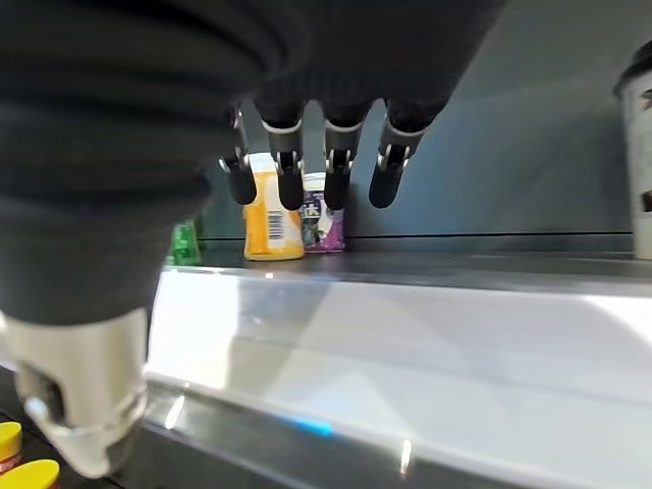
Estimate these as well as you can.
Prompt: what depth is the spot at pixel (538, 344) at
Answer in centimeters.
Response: 5.5 centimeters.

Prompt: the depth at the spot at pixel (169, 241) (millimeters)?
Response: The spot at pixel (169, 241) sits about 62 millimeters away.

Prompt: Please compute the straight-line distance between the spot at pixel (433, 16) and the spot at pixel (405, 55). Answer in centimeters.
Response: approx 0.9 centimeters

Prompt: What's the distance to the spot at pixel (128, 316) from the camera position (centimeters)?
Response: Roughly 6.1 centimeters.

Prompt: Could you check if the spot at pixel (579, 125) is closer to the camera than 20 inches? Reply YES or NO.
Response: YES

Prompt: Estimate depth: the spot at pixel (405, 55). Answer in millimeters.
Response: 62 millimeters.

